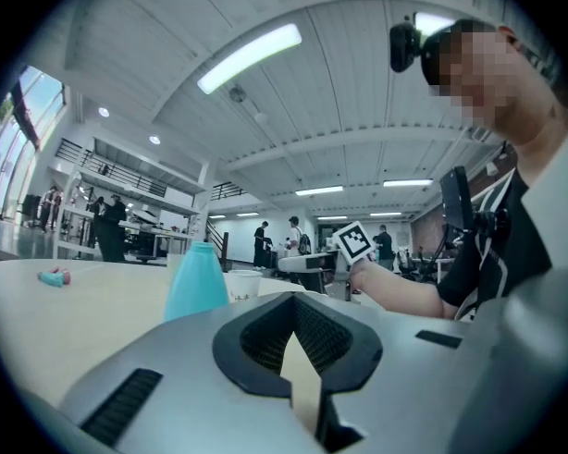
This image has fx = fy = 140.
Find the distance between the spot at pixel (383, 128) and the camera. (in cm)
roughly 168.0 centimetres
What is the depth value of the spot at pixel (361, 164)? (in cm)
roughly 269.8 centimetres
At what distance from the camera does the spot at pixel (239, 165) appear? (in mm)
roughly 2965 millimetres
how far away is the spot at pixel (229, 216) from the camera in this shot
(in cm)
roughly 588.7 centimetres
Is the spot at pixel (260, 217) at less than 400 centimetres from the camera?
no
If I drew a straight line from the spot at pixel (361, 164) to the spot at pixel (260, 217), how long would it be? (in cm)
roughly 399.8 centimetres
